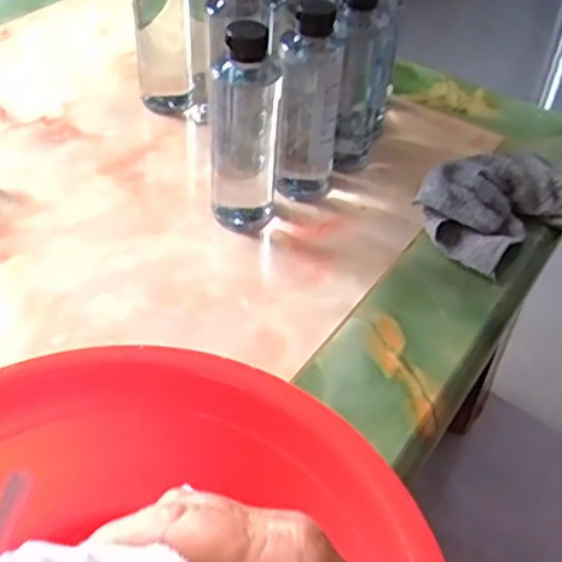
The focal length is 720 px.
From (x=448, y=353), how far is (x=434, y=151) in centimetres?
26.7

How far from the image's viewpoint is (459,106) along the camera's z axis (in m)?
0.784

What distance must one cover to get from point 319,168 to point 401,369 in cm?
22.6

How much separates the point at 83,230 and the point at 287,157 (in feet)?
0.635

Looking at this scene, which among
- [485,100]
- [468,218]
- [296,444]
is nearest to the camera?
[296,444]

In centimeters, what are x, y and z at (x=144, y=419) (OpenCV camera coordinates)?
(-7.7, 7.8, 40.8)

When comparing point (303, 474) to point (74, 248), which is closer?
point (303, 474)

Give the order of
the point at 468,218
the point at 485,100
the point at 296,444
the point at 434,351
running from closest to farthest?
the point at 296,444 < the point at 434,351 < the point at 468,218 < the point at 485,100

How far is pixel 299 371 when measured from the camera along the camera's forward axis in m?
0.515

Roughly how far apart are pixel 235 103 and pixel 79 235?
0.185m

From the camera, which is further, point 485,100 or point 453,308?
point 485,100

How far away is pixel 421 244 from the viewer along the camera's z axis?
0.616m

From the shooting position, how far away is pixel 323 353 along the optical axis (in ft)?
1.740

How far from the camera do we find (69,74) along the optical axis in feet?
2.644

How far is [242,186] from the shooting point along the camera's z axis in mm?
596

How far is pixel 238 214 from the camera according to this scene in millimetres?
636

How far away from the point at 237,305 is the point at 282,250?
0.253 feet

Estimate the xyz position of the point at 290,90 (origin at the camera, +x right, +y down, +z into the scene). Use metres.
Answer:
(0.009, -0.168, 0.626)

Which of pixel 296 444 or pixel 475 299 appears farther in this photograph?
pixel 475 299

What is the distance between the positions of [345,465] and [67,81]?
0.595m

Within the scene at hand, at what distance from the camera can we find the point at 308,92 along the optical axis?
62.5cm

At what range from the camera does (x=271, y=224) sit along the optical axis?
0.636 meters

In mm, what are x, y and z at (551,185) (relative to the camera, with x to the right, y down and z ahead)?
(246, -87, 651)
